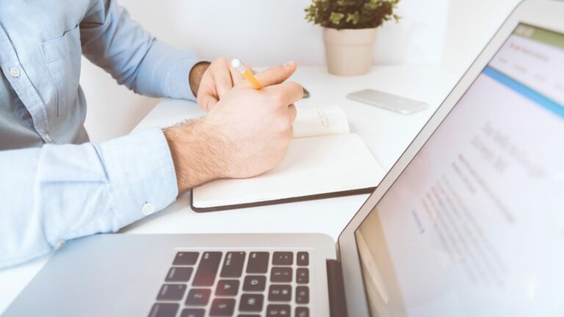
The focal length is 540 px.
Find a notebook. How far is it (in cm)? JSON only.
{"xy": [302, 167], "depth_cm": 58.9}
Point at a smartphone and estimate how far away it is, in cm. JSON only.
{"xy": [388, 101], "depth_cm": 79.8}
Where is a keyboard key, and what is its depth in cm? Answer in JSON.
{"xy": [207, 269], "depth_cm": 43.4}
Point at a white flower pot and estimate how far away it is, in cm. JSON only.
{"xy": [349, 50], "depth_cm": 94.6}
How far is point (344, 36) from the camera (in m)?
0.933
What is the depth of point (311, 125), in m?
0.680
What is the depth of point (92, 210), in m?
0.503
